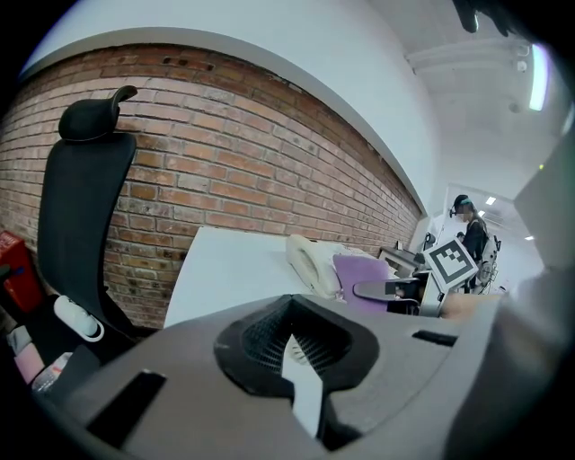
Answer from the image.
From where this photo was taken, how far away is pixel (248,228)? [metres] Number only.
0.578

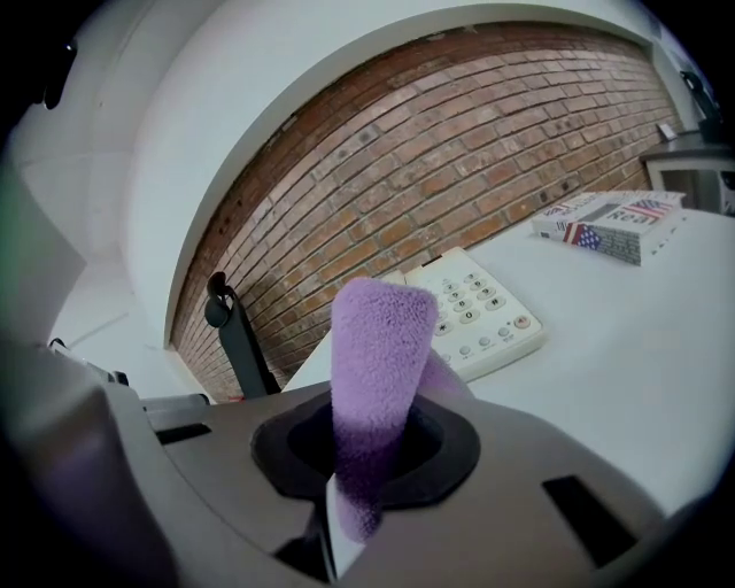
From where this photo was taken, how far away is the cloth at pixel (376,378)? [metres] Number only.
0.059

